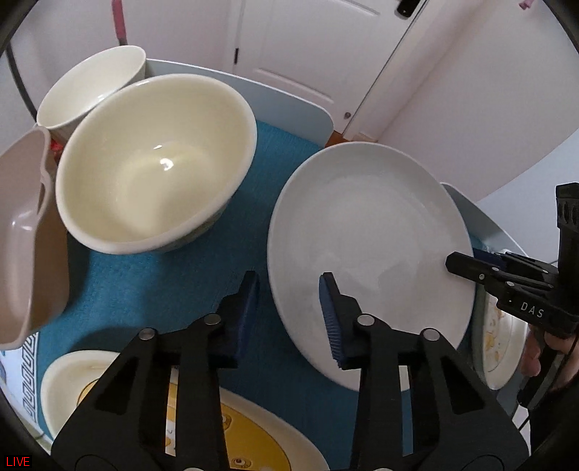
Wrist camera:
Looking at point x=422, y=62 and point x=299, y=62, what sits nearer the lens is point x=422, y=62.
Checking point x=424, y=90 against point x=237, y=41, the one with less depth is point x=424, y=90.
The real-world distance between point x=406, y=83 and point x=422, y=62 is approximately 0.139 m.
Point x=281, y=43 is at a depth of 0.765 m.
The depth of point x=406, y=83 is 0.735 m.
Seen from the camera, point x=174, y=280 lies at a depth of 0.102 m.
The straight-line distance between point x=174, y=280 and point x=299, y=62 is 1.106 m.
